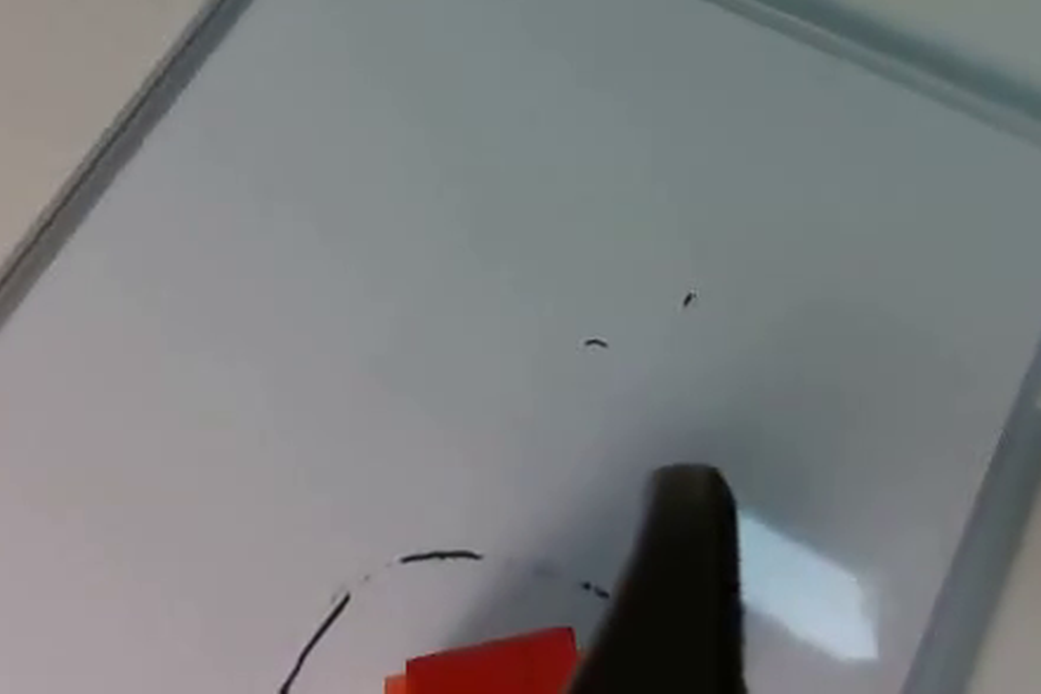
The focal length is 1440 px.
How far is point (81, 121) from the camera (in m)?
0.607
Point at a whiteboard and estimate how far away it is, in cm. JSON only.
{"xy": [489, 215], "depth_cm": 58.7}
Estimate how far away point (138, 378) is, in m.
0.555
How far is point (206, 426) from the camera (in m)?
0.546
